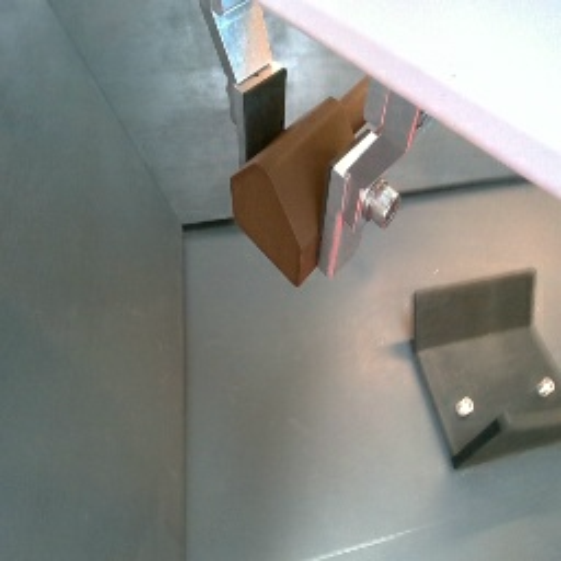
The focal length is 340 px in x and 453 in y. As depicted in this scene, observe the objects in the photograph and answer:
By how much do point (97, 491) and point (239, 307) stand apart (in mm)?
165

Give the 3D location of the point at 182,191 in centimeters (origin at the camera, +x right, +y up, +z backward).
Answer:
(-9.6, 7.2, -36.2)

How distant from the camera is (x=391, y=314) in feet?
1.083

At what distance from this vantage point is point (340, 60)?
1.211 ft

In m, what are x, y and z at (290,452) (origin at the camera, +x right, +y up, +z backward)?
(0.013, -0.100, -0.269)

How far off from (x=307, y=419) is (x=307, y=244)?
0.178m

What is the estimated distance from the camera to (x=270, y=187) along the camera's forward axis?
0.414 feet

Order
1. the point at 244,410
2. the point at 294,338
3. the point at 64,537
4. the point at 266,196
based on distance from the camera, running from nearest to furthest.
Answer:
the point at 266,196 → the point at 64,537 → the point at 244,410 → the point at 294,338

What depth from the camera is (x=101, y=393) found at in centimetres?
22.6

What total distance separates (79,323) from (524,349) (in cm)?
36.8

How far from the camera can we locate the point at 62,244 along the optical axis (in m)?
0.242

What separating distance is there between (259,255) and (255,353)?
8.7cm

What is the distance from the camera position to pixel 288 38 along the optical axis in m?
0.358

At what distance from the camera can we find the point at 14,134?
0.795ft

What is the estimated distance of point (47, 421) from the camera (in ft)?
0.636

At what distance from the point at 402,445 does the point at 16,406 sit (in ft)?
0.861

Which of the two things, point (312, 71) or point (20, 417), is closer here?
point (20, 417)

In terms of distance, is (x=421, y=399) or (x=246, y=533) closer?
(x=246, y=533)

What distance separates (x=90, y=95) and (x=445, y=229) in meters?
0.382

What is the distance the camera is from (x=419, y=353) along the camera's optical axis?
304mm

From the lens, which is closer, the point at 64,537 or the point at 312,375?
the point at 64,537

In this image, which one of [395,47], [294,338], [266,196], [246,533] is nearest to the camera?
[395,47]

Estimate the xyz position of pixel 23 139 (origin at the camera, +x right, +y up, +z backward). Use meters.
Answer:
(-0.183, 0.079, -0.247)
